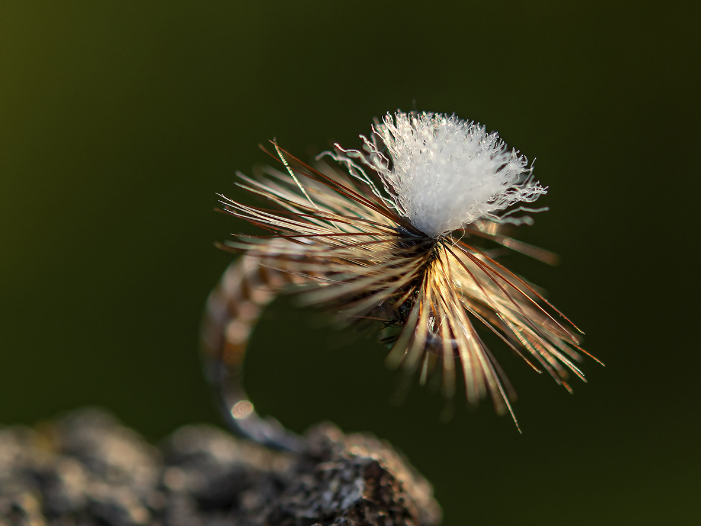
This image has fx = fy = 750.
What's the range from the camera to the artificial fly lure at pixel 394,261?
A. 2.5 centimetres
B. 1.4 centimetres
A.
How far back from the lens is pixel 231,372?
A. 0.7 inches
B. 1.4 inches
B.
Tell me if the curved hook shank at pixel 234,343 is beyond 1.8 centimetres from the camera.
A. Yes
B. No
A.
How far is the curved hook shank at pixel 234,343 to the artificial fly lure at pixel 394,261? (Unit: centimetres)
1.2 centimetres
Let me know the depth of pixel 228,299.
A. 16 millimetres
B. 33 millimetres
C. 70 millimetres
B.
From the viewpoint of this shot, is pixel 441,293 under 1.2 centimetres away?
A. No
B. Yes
A.
